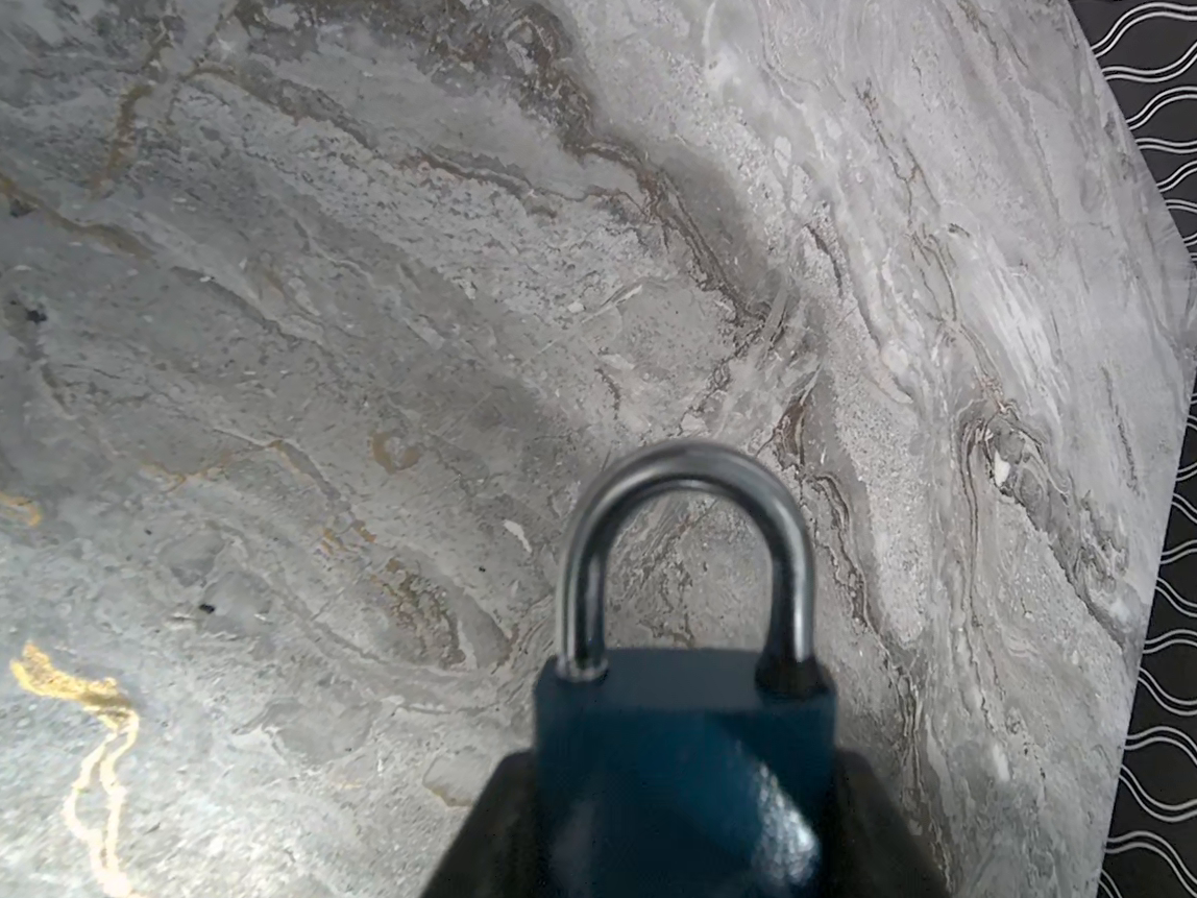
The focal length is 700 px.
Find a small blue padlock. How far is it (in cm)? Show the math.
Pixel: (687, 745)
Edges: (536, 711), (834, 711)
Apparent size = 834 - 536 = 298 px
Actual size ≈ 3.6 cm
Depth = focal length * actual size / apparent size = 700 * 3.6 / 298 = 8.5 cm
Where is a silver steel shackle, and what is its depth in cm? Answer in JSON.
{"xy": [687, 462], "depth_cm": 8.5}
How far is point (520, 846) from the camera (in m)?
0.082
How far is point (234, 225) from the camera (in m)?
0.191
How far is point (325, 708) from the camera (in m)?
0.207
